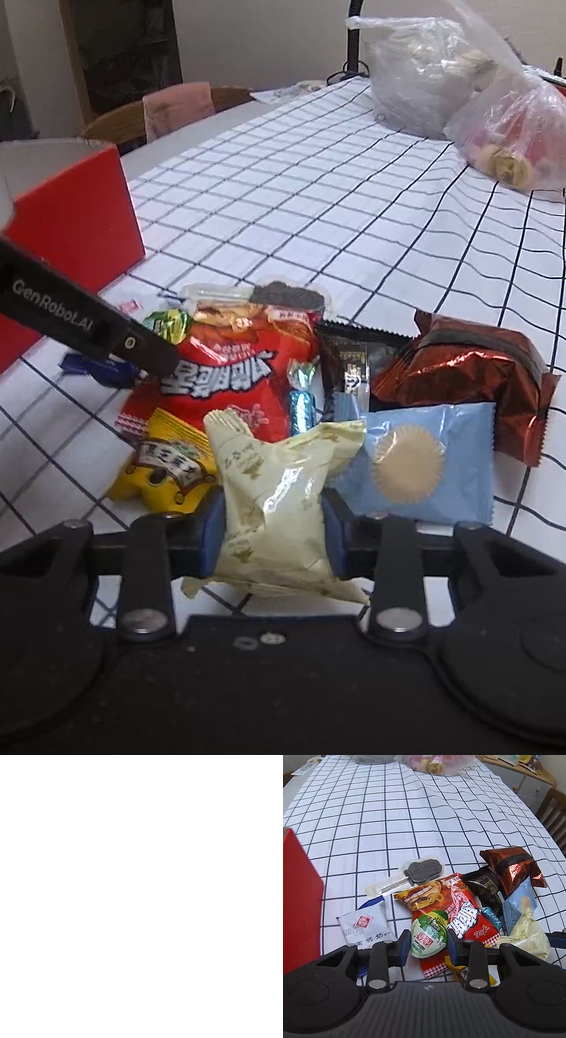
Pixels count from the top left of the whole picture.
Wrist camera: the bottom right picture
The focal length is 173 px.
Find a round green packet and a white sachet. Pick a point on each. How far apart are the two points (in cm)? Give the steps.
Round green packet: pixel (427, 932), depth ≈ 13.9 cm
White sachet: pixel (366, 925), depth ≈ 17.9 cm
Gap across the image ≈ 6.8 cm
Depth gap = 17.9 − 13.9 = 4.0 cm
Total distance = √(gap across the image² + depth gap²) = √(6.8² + 4.0²) = 7.9 cm
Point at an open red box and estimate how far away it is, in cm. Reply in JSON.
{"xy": [290, 900], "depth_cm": 12.0}
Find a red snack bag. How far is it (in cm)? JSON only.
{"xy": [462, 913], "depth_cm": 19.0}
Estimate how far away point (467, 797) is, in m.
0.371
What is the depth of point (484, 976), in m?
0.064
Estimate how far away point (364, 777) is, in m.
0.382
